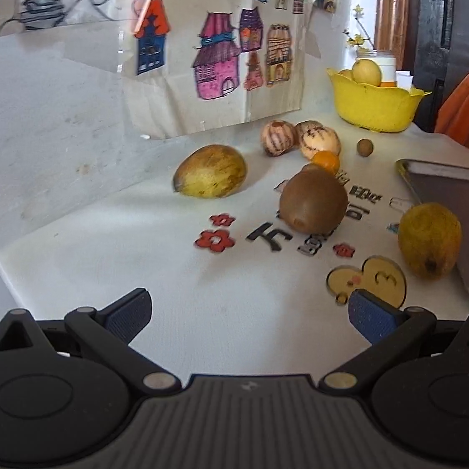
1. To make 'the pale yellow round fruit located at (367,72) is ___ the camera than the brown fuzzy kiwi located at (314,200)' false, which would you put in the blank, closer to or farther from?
closer to
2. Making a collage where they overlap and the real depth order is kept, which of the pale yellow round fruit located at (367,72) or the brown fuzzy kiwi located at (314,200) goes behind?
the pale yellow round fruit
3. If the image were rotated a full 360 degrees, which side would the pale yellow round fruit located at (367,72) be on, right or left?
right
